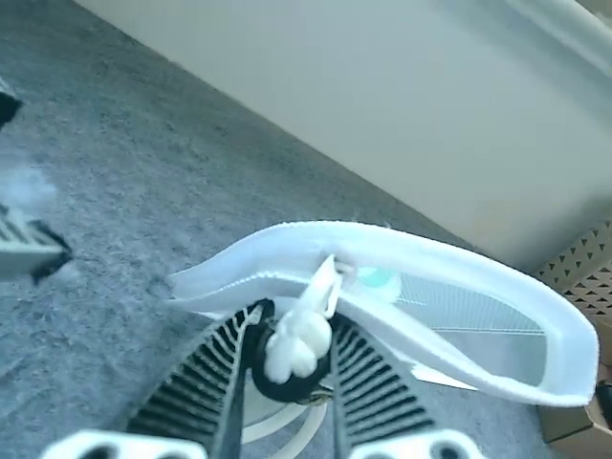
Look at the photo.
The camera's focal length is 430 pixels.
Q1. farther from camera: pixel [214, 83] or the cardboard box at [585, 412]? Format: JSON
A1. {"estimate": "pixel [214, 83]"}

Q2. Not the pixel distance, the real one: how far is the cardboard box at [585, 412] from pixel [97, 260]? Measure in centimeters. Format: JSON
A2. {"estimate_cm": 49.8}

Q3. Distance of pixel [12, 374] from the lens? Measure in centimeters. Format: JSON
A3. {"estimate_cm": 22.8}

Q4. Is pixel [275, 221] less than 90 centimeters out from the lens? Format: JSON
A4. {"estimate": true}

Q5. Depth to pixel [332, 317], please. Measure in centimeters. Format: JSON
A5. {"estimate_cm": 11.4}

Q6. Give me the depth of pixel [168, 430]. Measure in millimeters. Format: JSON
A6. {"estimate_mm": 78}

